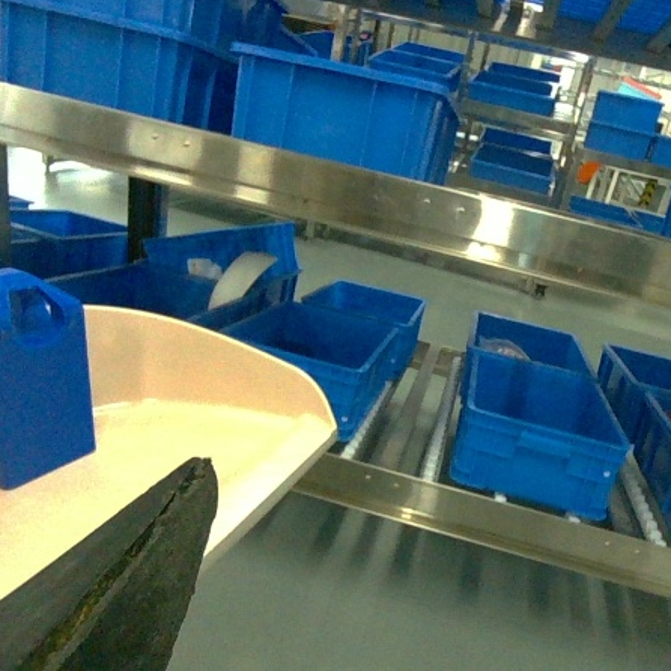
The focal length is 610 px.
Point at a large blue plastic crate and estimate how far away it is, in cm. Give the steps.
Pixel: (333, 110)
Edge pixels: (238, 88), (453, 138)
Span in the image = sqrt((453 - 238)^2 + (138 - 88)^2) = 221 px
True span: about 37.9 cm
Distance = focal length * true span / span in the image = 610 * 37.9 / 221 = 104.6 cm
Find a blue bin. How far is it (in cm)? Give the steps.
Pixel: (540, 438)
Edge pixels: (462, 413), (625, 457)
Span in the image = sqrt((625 - 462)^2 + (457 - 413)^2) = 169 px
True span: about 31.5 cm
Distance = focal length * true span / span in the image = 610 * 31.5 / 169 = 113.7 cm
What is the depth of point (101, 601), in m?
0.069
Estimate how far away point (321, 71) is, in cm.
94.3
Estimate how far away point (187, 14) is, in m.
0.993
